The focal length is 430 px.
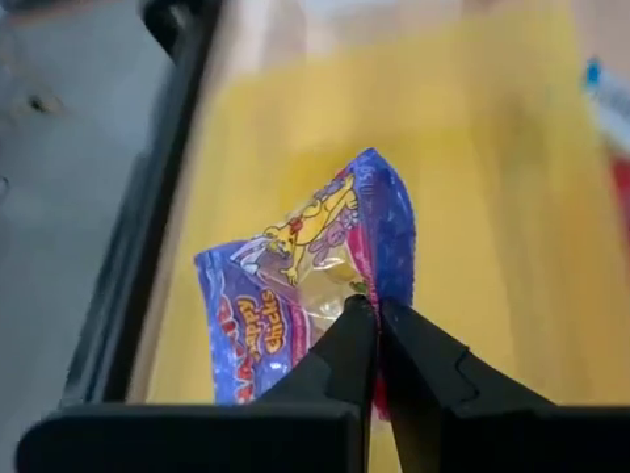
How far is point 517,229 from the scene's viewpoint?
8.37 inches

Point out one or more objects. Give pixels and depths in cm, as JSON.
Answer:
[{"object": "yellow bin", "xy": [507, 184], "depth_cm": 22.4}, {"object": "purple multicolour packet", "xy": [307, 268], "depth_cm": 11.9}]

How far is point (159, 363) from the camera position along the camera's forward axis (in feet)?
0.846

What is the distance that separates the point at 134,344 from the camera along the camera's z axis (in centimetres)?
27.7

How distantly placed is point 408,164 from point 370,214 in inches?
6.16

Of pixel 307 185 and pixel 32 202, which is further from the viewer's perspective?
pixel 32 202

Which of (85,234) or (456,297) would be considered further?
(85,234)

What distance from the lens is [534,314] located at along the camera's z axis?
0.635 ft

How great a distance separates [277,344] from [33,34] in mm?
3398

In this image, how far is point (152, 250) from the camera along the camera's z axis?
30.1 cm

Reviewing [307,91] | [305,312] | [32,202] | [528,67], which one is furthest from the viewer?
[32,202]

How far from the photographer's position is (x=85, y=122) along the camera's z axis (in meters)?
2.050

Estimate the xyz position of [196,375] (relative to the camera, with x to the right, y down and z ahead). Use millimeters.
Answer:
(-66, 77, 240)

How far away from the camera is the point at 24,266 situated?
1.777 metres

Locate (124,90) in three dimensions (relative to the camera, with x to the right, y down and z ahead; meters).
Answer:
(-0.891, -0.685, 2.037)

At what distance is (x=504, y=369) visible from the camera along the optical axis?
19.0 cm

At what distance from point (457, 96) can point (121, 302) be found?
251 millimetres

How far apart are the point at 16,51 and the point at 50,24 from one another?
274 millimetres
